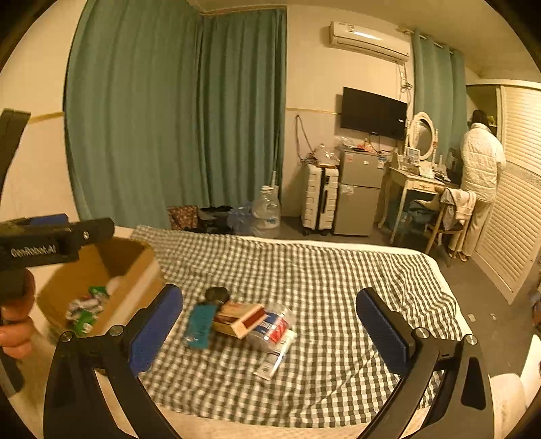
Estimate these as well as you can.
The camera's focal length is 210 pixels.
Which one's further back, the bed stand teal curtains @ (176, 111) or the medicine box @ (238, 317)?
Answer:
The bed stand teal curtains.
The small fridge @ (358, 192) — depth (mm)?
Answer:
1705 millimeters.
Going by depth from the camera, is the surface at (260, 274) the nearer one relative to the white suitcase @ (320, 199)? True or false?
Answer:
True.
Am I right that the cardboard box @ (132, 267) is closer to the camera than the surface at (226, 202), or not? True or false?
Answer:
True.
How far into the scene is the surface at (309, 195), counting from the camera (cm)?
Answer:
175.5 centimeters.
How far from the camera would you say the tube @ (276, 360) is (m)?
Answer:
0.327 meters.
